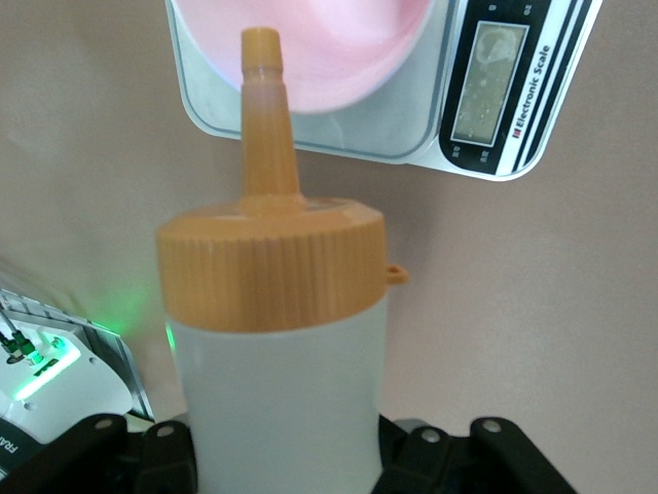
Work out how far the orange-yellow nozzle cap at (270, 247) is from the sauce bottle at (277, 361).
Answer:
0.024 meters
Could you work out the distance between point (34, 371) and the kitchen scale at (492, 94)?
1: 1.003 meters
2: 0.580 meters
Answer:
2
Say how far point (491, 407) is from the pink cup at (329, 53).
1: 0.301 meters
2: 0.493 meters
3: 0.183 meters
Answer:
1
Which has the larger depth value, the kitchen scale at (492, 94) or the orange-yellow nozzle cap at (270, 247)?
1: the orange-yellow nozzle cap
2: the kitchen scale
Answer:
2
Between the sauce bottle at (277, 361) and the pink cup at (329, 53), which is further from where the shot was taken?
1: the pink cup
2: the sauce bottle
Answer:
1
From the viewpoint of this shot, is point (34, 371) under 1 meter away?
1: Yes
2: No
Answer:
1
